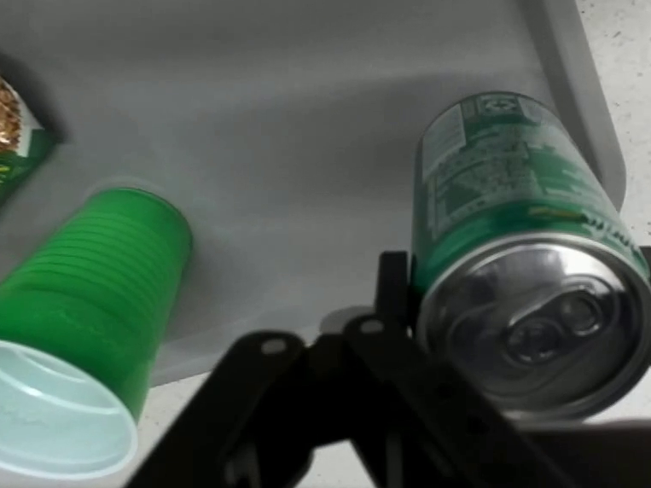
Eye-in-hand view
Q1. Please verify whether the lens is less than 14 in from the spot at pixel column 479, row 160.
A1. yes

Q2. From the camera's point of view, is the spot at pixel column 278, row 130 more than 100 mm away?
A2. yes

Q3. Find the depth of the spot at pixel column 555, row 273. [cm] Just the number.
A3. 12.9

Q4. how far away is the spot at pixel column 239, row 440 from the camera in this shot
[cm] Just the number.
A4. 9.6

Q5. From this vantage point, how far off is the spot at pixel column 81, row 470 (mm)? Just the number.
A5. 297

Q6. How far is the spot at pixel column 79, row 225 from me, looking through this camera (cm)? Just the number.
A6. 30.7

